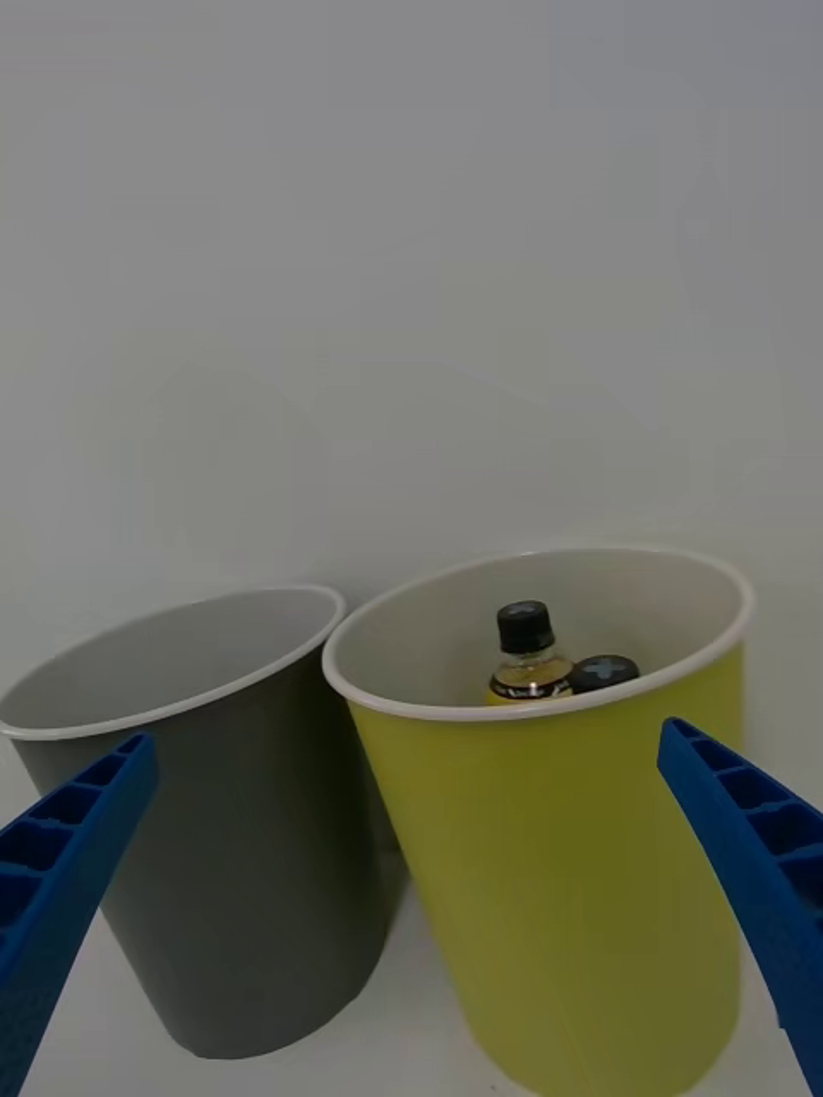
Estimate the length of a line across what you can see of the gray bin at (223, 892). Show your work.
Physical size ≈ 28.6 cm
Edge pixels: (146, 618), (354, 996)
Apparent size = √((354 − 146)² + (996 − 618)²) = 431 px
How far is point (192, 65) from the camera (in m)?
0.410
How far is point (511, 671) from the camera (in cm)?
38.0
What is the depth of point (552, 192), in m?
0.358
